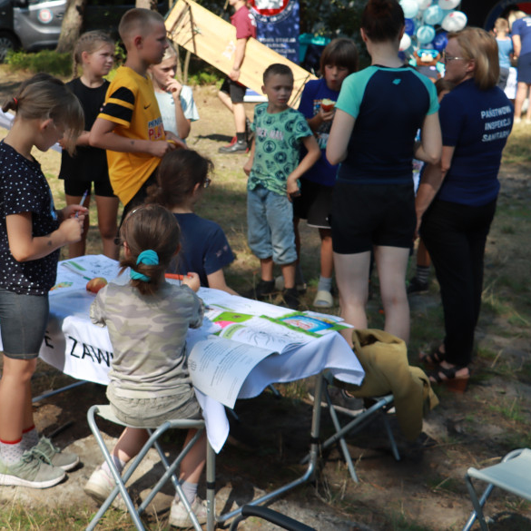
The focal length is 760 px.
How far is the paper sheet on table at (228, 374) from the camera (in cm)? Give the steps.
Edges: (188, 340), (262, 360)
True span ≈ 27.5 cm
Apparent span = sqrt((262 - 188)^2 + (360 - 340)^2) = 77 px
Depth = focal length * true span / apparent span = 760 * 27.5 / 77 = 271.4 cm
